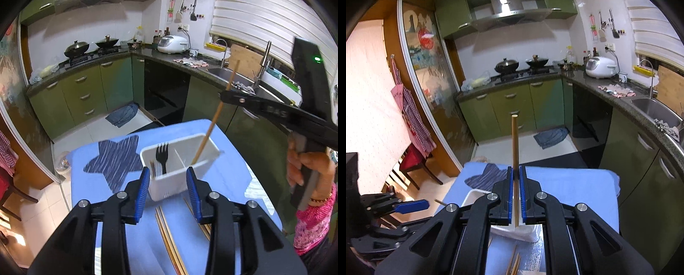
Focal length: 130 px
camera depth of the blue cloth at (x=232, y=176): 37.9 centimeters
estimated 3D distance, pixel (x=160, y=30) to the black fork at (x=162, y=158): 183.3 centimeters
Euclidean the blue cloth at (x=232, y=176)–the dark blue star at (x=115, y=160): 38.4 centimeters
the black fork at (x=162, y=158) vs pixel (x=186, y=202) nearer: The black fork at (x=162, y=158)
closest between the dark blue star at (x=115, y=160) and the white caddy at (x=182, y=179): The white caddy
